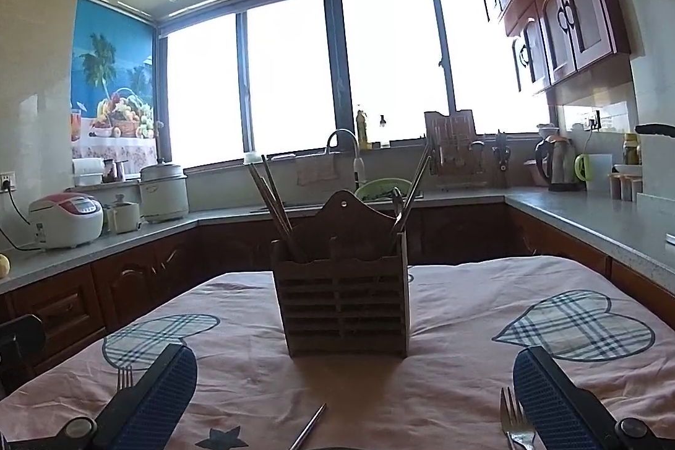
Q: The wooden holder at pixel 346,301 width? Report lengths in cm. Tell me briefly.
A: Around 15.1 cm across.
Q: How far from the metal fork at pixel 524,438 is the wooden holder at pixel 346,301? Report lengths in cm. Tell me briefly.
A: 24.0 cm
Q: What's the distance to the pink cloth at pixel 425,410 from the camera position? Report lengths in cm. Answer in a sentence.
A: It's about 30.8 cm away.
